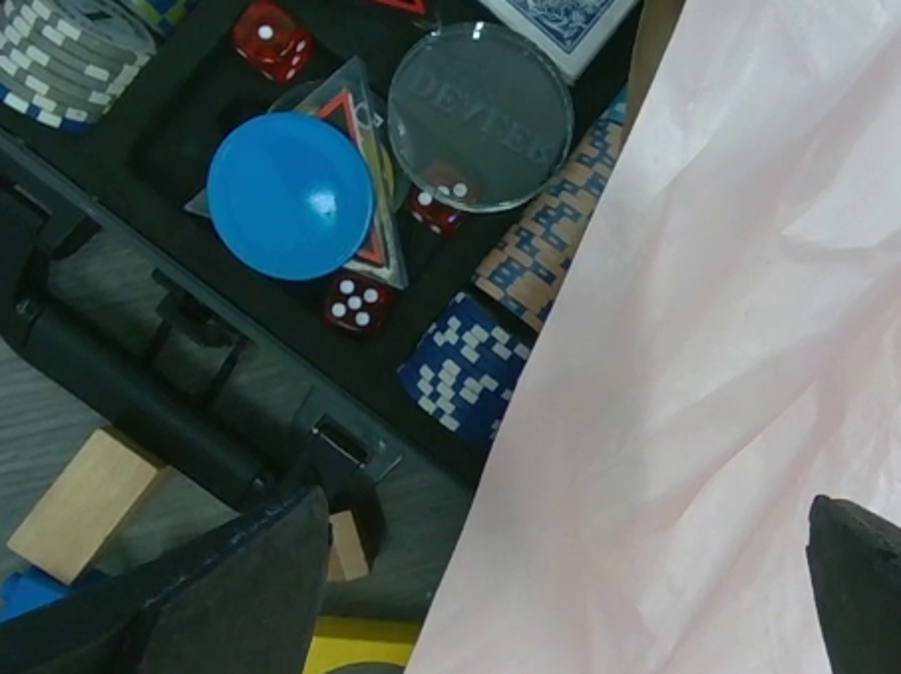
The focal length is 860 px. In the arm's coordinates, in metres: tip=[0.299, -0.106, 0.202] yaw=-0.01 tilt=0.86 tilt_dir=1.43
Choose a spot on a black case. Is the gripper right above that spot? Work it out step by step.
Black case: at (68, 187)
Spot straight below the gripper: (529, 471)
Gap right in the picture ~ -0.132 m
Gap up in the picture ~ 0.080 m
Picture right, in the arm's axes = (cos(yaw), sin(yaw)) = (cos(-0.01), sin(-0.01)) = (1.000, -0.010)
Picture up, in the arm's axes = (-sin(yaw), cos(yaw)) = (0.010, 1.000)
Move = gap right * picture right + gap up * picture up = -0.132 * (1.000, -0.010) + 0.080 * (0.010, 1.000) = (-0.131, 0.081) m
Target = tip + move = (0.299, -0.106) + (-0.131, 0.081) = (0.168, -0.025) m
Length of the move = sqrt((-0.131)**2 + 0.081**2) = 0.154 m
Lined up (within 0.02 m)? 0.154 >= 0.02, so no
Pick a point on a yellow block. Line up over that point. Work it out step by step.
Yellow block: at (349, 641)
Spot straight below the gripper: (529, 471)
Gap right in the picture ~ -0.054 m
Gap up in the picture ~ -0.072 m
Picture right, in the arm's axes = (cos(yaw), sin(yaw)) = (cos(-0.01), sin(-0.01)) = (1.000, -0.010)
Picture up, in the arm's axes = (-sin(yaw), cos(yaw)) = (0.010, 1.000)
Move = gap right * picture right + gap up * picture up = -0.054 * (1.000, -0.010) + (-0.072) * (0.010, 1.000) = (-0.055, -0.071) m
Target = tip + move = (0.299, -0.106) + (-0.055, -0.071) = (0.244, -0.177) m
Length of the move = sqrt((-0.055)**2 + (-0.071)**2) = 0.090 m
Lined up before moving (within 0.02 m)? 0.090 >= 0.02, so no
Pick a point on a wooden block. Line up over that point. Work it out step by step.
Wooden block: at (108, 478)
Spot straight below the gripper: (529, 471)
Gap right in the picture ~ -0.133 m
Gap up in the picture ~ -0.011 m
Picture right, in the arm's axes = (cos(yaw), sin(yaw)) = (cos(-0.01), sin(-0.01)) = (1.000, -0.010)
Picture up, in the arm's axes = (-sin(yaw), cos(yaw)) = (0.010, 1.000)
Move = gap right * picture right + gap up * picture up = -0.133 * (1.000, -0.010) + (-0.011) * (0.010, 1.000) = (-0.133, -0.010) m
Target = tip + move = (0.299, -0.106) + (-0.133, -0.010) = (0.166, -0.116) m
Length of the move = sqrt((-0.133)**2 + (-0.010)**2) = 0.133 m
Lined up before moving (within 0.02 m)? 0.133 >= 0.02, so no
